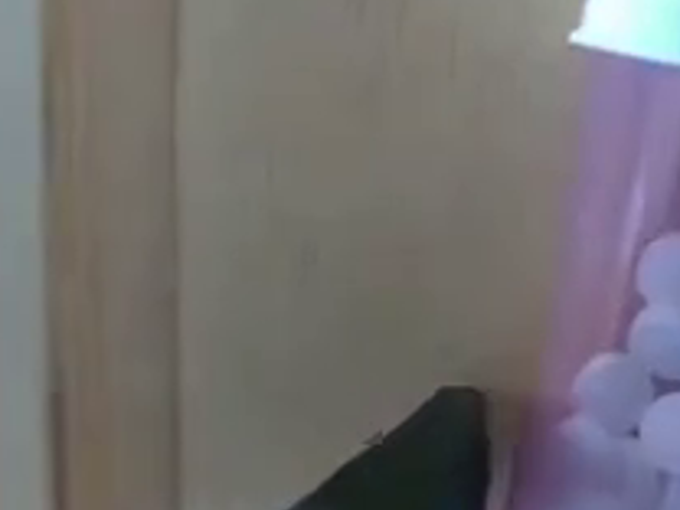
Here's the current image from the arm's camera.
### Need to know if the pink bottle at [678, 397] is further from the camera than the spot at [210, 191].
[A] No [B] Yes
[A]

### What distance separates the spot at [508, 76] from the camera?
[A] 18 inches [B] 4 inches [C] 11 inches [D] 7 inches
[B]

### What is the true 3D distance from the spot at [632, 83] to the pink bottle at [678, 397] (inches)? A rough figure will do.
1 inch

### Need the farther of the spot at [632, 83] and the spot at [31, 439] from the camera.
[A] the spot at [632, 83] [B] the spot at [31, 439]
[B]

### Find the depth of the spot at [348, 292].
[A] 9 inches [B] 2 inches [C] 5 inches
[C]

